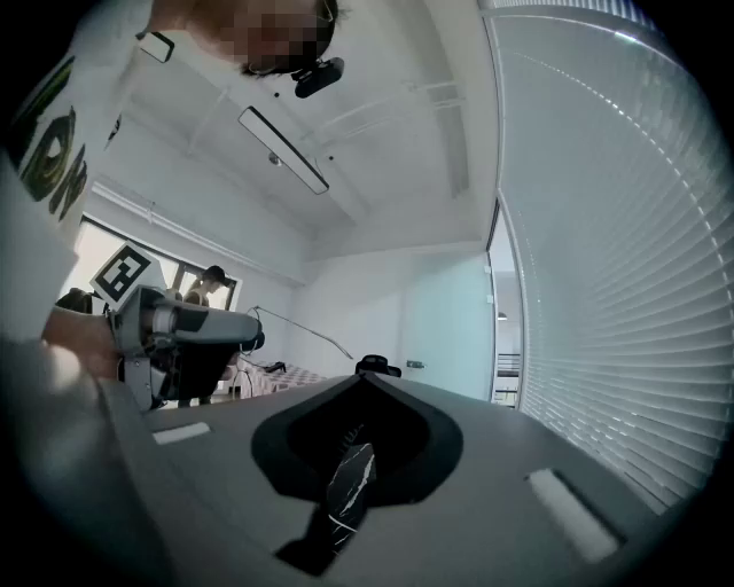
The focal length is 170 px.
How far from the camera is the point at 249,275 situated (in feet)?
9.035

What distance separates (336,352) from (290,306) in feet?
4.890

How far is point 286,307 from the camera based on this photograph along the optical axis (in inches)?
130.79

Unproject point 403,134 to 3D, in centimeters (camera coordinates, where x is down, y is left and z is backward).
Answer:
(-199.4, -47.0, -172.3)

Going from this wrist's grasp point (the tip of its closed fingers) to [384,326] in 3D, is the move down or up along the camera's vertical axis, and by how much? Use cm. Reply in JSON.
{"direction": "down", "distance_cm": 41.9}

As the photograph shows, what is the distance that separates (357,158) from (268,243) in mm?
2103

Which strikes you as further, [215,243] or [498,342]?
[215,243]

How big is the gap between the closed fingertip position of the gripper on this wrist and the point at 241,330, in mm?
115

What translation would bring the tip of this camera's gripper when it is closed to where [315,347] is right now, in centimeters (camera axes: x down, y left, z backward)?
(89.0, 83.3, -266.7)

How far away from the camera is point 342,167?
2308 millimetres

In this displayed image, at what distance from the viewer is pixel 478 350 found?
172.3cm

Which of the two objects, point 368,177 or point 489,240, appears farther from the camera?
point 368,177

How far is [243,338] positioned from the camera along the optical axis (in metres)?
0.139

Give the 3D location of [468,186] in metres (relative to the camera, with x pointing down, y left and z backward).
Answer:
(-1.679, -1.626, -2.265)

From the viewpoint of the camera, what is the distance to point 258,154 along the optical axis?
2004mm

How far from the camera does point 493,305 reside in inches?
69.69

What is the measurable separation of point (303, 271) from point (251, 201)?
5.538 ft

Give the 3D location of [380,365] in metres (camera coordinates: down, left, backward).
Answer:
(0.797, -0.154, -1.794)

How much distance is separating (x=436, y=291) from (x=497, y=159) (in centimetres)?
159.4

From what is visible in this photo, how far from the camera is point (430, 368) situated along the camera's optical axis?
1.901 metres

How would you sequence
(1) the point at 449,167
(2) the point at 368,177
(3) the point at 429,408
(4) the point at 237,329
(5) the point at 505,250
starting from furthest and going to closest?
(2) the point at 368,177 → (1) the point at 449,167 → (5) the point at 505,250 → (4) the point at 237,329 → (3) the point at 429,408

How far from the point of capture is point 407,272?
243.4cm

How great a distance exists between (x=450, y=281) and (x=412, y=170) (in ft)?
5.617

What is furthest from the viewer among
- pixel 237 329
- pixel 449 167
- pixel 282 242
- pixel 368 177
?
pixel 282 242

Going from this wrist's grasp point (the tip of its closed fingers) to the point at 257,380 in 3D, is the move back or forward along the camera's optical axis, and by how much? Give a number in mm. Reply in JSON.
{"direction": "forward", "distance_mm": 1261}

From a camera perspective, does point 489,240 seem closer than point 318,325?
Yes

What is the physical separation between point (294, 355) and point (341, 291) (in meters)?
1.481
